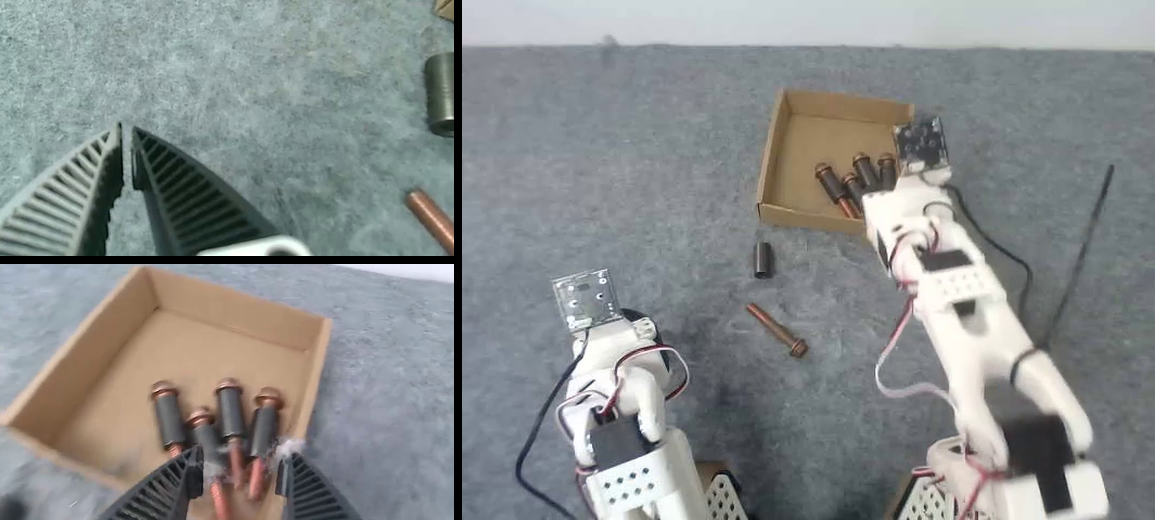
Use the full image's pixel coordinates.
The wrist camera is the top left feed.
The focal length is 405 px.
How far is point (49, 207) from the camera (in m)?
0.091
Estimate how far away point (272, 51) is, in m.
0.194
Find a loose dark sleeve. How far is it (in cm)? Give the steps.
Pixel: (444, 92)
Opposite edges: (440, 53), (440, 135)
Size in pixels = 135 - 53 = 82 px
Real size ≈ 3.5 cm
Distance from the camera = focal length · real size / size in pixels = 405 · 3.5 / 82 = 17.3 cm
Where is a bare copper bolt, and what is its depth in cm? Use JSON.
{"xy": [433, 216], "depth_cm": 15.8}
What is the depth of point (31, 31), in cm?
20.1
